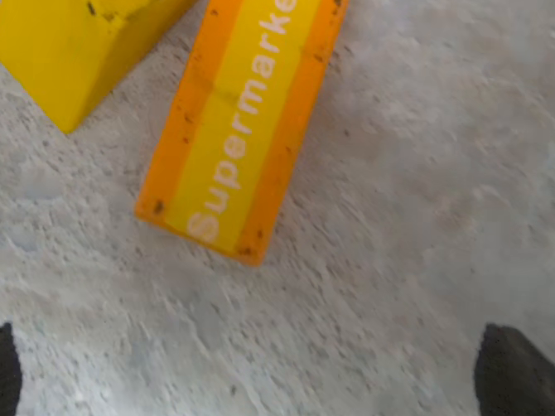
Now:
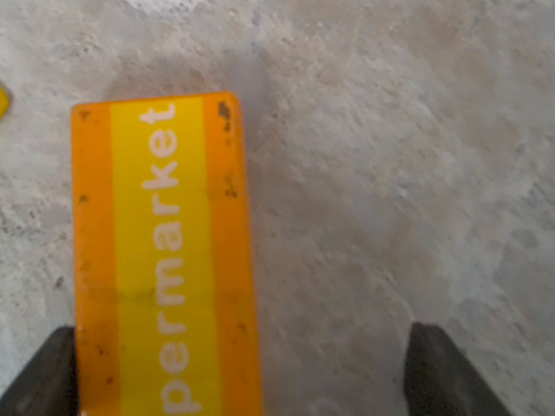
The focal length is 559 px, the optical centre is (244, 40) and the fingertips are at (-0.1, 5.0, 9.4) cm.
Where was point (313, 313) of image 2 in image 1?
[478, 123]
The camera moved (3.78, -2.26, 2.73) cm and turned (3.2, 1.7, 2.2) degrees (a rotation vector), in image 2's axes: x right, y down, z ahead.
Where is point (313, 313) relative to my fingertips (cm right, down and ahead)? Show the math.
In image 1: (478, 123)
Lens distortion: small
Without the rotation = (478, 123) rotated by (-3.2, -1.7, -2.2) degrees = (464, 145)
Shift in y = 145 - 313 = -168 px
Pixels from centre = 145 - 40 = 105 px
Depth = (focal length * move down - pixels from centre * move ahead) / shift = (559 * (-2.26) - 105 * 2.73) / (-168) = (-1263.34 - 286.65) / (-168) = -1549.99 / (-168) = 9.2 cm
Right of the camera ~ 1.2 cm
Down from the camera ~ 4.2 cm
Offset = (right, down, depth) - fingertips = (1.2, 4.2, 9.2) - (-0.1, 5.0, 9.4) = (1.3, -0.8, -0.2) cm
If I closed now, would that point be between the fingertips? yes
